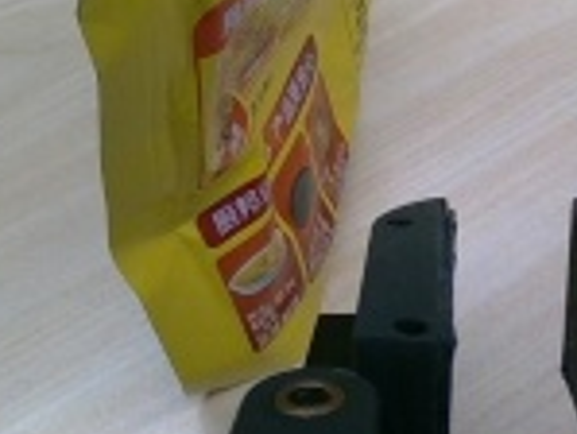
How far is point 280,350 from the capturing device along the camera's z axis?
0.570ft

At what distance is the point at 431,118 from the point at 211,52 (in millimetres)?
121

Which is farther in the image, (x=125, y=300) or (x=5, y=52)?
(x=5, y=52)

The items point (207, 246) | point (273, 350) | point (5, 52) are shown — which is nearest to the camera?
point (207, 246)

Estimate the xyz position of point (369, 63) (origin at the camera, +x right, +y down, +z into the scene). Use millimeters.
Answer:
(23, -41, 230)

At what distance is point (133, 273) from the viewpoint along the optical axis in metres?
0.134

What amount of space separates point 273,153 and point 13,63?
0.387ft

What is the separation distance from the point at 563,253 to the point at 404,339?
0.121 meters

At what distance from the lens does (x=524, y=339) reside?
175 millimetres

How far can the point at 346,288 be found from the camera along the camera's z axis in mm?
187

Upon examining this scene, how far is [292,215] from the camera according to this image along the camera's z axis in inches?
6.21

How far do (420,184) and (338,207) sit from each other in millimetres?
21

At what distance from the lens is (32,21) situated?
0.815 feet

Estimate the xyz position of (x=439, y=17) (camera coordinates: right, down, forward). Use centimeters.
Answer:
(4.3, -5.7, 24.1)

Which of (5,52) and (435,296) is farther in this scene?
(5,52)

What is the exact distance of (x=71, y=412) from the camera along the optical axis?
0.175 meters

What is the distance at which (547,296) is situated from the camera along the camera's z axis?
0.594ft

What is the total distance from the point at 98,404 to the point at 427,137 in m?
0.100

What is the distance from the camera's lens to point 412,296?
3.41 inches

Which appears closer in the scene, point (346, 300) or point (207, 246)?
point (207, 246)

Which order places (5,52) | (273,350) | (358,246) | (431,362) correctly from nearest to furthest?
(431,362)
(273,350)
(358,246)
(5,52)

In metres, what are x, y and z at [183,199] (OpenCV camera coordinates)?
(-0.015, -0.002, 0.128)

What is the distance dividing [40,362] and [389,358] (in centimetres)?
12.0
